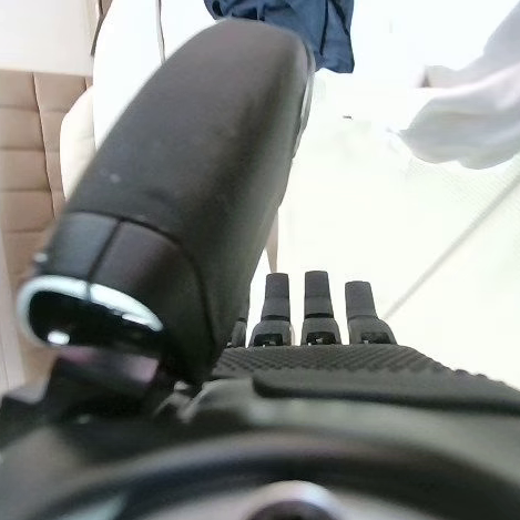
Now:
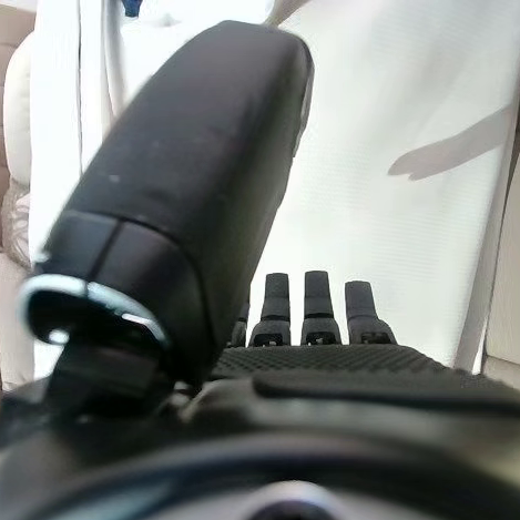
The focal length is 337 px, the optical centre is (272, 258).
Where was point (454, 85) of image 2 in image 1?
out of view
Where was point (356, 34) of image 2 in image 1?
out of view
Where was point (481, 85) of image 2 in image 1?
out of view
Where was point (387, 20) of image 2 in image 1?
out of view
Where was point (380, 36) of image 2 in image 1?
out of view
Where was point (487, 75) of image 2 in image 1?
out of view
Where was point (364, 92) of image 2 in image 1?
out of view
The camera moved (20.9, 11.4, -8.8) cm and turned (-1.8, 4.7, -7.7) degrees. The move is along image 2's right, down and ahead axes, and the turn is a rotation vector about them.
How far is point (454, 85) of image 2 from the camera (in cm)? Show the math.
Same point in image 1: out of view, so can't triangulate
Depth ≈ 28.5 cm
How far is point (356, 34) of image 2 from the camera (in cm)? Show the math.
Same point in image 1: out of view, so can't triangulate
Depth ≈ 29.8 cm
